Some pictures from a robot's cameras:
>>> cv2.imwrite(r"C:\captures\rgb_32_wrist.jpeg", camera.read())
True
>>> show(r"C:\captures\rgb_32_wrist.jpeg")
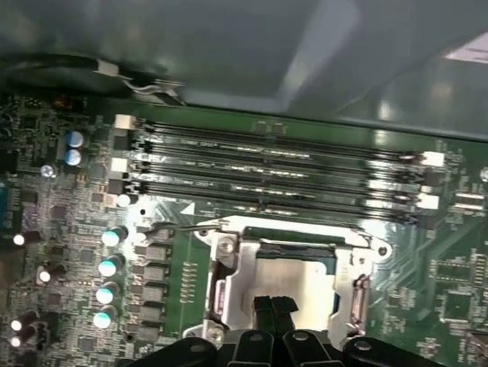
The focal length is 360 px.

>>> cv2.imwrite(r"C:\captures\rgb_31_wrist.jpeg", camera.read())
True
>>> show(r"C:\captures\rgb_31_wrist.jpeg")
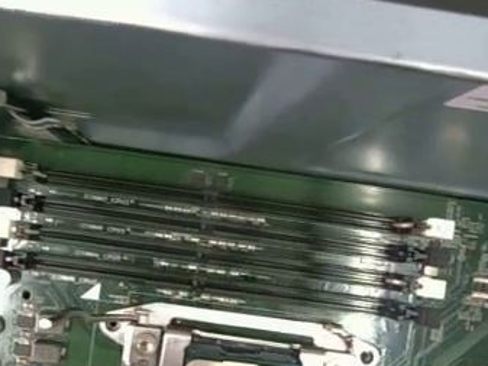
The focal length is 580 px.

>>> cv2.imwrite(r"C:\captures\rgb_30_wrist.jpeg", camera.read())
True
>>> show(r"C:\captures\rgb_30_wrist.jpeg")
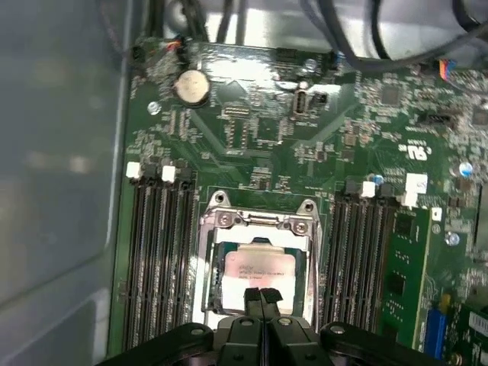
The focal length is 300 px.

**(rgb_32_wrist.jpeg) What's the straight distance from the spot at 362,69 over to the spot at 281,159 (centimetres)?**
8.5

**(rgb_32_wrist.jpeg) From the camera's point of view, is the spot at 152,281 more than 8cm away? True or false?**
True.

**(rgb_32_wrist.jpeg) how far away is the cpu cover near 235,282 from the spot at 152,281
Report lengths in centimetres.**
4.3

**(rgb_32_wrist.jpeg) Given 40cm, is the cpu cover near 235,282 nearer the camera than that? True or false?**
True.

